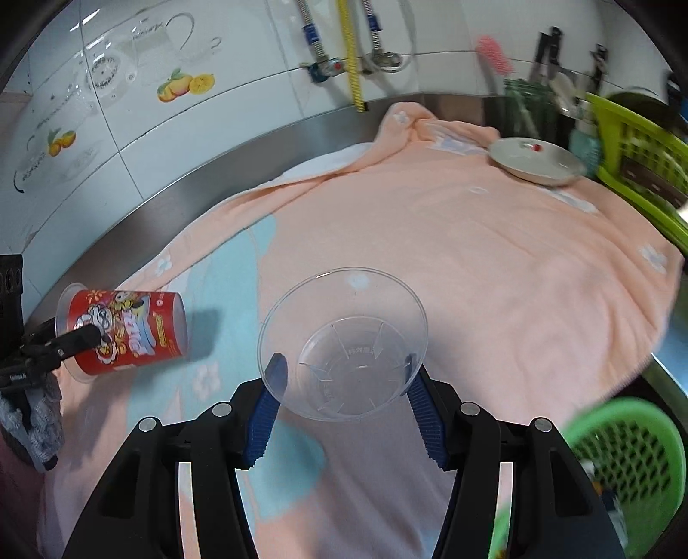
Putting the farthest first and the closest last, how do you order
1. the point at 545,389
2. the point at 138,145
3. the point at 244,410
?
the point at 138,145 → the point at 545,389 → the point at 244,410

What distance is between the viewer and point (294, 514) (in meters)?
0.118

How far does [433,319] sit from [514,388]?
83 mm

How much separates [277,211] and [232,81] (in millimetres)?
257

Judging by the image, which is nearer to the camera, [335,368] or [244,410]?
[244,410]

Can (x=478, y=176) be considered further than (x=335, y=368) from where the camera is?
Yes

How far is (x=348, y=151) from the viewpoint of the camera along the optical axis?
43.1cm

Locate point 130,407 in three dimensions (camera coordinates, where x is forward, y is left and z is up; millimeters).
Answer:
(195, 229, -124)

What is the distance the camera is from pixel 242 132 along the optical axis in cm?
37.6

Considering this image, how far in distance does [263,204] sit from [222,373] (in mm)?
285

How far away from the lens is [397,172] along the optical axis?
39.4 cm

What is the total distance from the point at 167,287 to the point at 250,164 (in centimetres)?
24.5

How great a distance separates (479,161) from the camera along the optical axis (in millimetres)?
370

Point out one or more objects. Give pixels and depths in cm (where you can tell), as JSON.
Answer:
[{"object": "green mesh basket", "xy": [624, 465]}, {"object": "white plate", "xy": [533, 166], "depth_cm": 32.3}, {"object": "clear plastic bowl", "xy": [344, 340]}, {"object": "utensil holder", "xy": [529, 108], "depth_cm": 34.0}, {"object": "green dish rack", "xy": [637, 159]}]

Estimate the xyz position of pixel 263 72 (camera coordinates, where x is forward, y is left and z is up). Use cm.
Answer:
(32.5, 13.9, 38.2)

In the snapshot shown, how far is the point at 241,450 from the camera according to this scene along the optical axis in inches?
2.39

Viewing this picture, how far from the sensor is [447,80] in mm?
413

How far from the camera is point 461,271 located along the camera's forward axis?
0.729 feet
